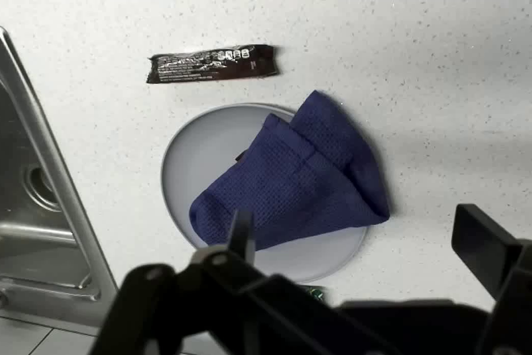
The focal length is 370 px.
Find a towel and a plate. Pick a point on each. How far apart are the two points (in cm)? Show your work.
Towel: pixel (304, 179), depth: about 39.0 cm
Plate: pixel (216, 135), depth: about 43.3 cm
Offset in the image plane: about 11.3 cm
Depth offset = 43.3 - 39.0 = 4.3 cm
Straight-line distance = sqrt(offset in the image plane^2 + depth offset^2) = sqrt(11.3^2 + 4.3^2) = 12.1 cm
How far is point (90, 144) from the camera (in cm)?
49.5
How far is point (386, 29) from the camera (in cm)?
33.9
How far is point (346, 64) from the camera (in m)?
0.36
